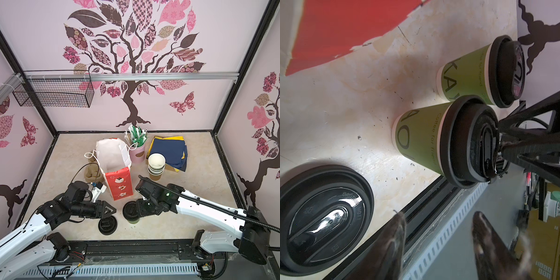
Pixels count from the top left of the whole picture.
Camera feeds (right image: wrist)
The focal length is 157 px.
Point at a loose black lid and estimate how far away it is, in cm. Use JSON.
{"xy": [316, 220], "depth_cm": 13.4}
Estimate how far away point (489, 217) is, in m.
0.467
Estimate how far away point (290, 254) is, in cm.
12.0
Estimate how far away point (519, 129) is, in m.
0.196
